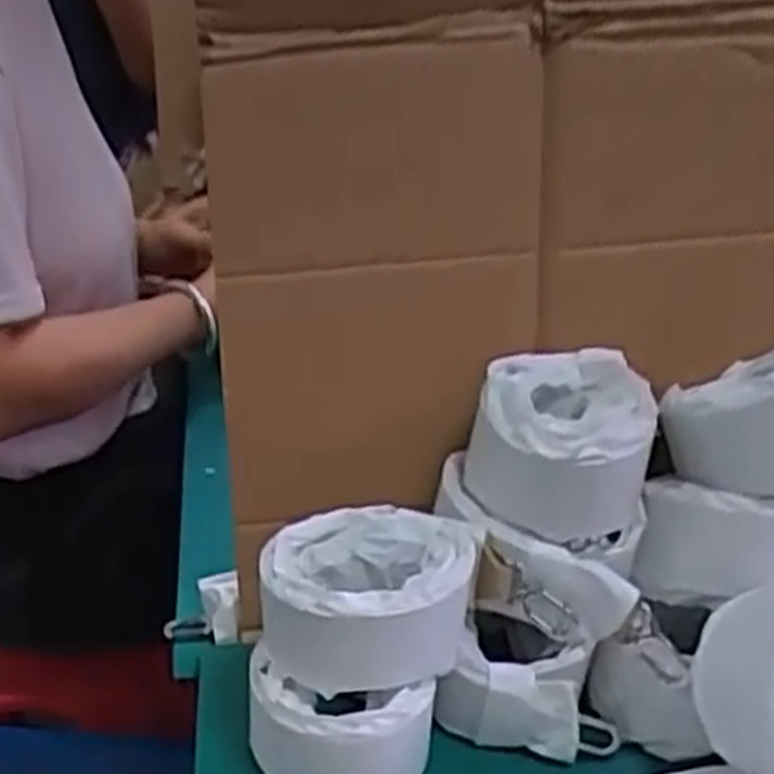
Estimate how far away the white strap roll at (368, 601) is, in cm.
50.8
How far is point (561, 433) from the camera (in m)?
0.481
